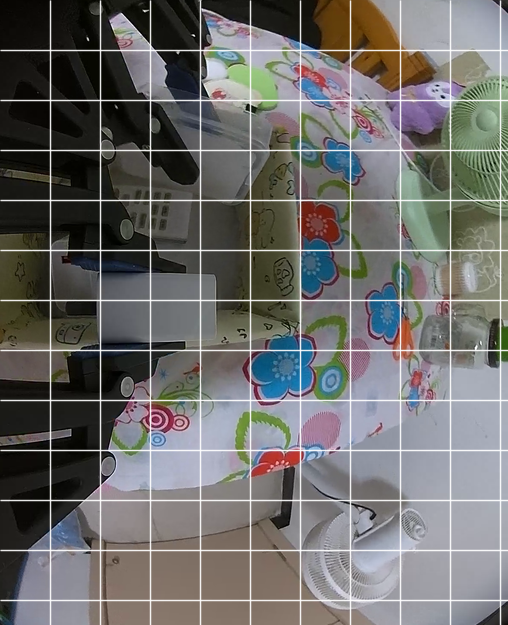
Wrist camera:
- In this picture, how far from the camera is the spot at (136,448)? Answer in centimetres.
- 20.6 cm
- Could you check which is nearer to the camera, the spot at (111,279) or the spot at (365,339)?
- the spot at (111,279)
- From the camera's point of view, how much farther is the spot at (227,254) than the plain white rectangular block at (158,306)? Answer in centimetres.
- 14.4 cm
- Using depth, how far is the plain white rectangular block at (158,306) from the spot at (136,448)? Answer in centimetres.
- 19.0 cm
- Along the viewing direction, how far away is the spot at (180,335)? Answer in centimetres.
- 9.4 cm
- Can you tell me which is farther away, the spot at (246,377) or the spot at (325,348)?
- the spot at (325,348)
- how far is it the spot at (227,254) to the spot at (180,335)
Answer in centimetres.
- 15.3 cm
